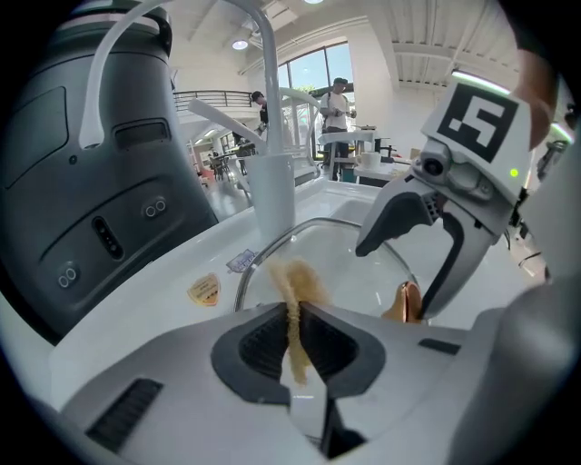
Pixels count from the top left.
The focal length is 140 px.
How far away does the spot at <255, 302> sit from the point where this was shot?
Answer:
The range from the camera to the spot at <255, 302> is 0.140 metres.
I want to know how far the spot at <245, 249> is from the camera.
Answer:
The z-distance from the camera to the spot at <245, 249> is 0.183 metres.
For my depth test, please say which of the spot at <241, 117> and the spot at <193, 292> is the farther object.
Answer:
Between the spot at <193, 292> and the spot at <241, 117>, the one that lies farther from the camera is the spot at <241, 117>.
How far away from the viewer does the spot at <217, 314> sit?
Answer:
Measured from the camera, the spot at <217, 314> is 0.111 metres away.
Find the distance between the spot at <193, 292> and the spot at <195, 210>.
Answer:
The segment joining the spot at <193, 292> and the spot at <195, 210> has a length of 0.271 metres.
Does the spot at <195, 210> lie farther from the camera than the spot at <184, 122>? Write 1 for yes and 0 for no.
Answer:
0
